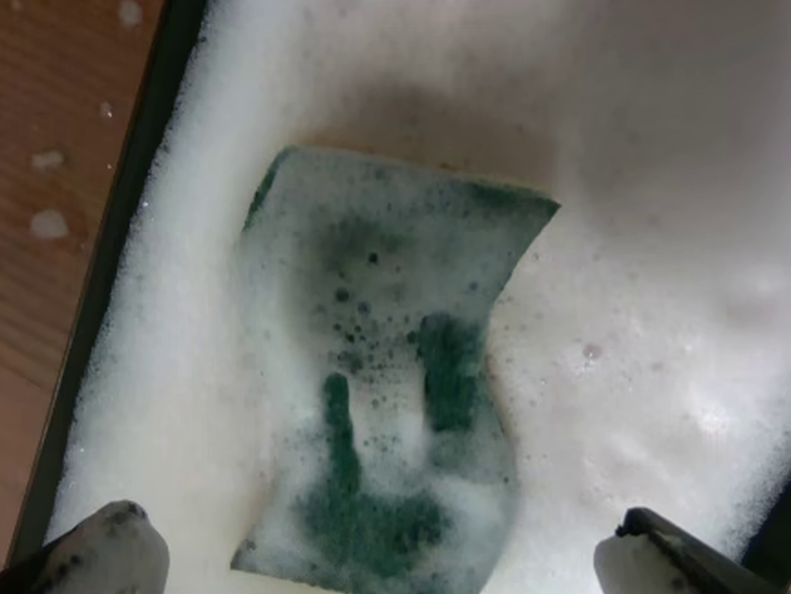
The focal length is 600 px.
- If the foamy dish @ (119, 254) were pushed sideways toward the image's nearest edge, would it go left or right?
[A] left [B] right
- A
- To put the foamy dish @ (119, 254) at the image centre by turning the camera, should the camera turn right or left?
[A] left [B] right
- A
